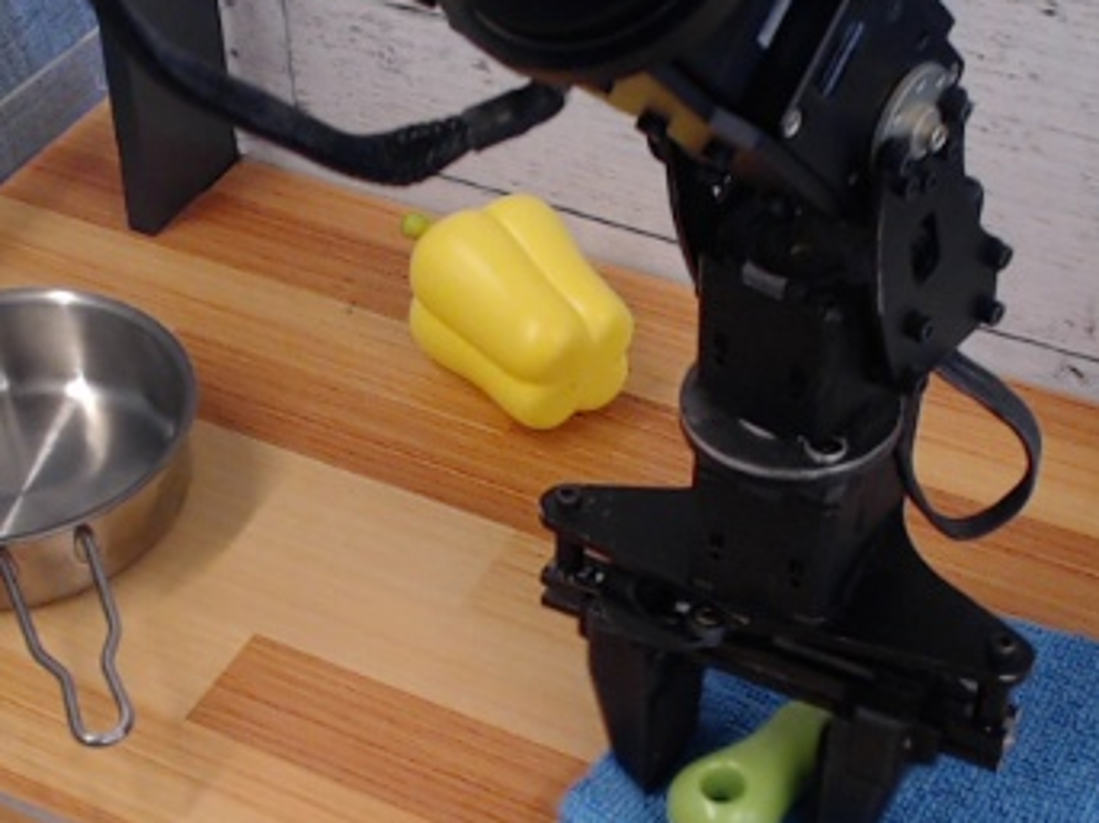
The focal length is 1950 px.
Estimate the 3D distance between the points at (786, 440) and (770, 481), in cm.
0.8
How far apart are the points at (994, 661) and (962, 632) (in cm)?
0.9
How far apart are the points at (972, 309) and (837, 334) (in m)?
0.033
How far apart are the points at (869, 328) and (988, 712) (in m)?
0.088
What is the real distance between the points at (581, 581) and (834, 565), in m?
0.064
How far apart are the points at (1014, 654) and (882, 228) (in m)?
0.103
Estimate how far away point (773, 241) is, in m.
0.327
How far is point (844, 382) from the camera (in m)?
0.330
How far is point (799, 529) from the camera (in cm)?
35.5
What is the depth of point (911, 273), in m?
0.311
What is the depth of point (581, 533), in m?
0.393
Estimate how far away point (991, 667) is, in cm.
36.3
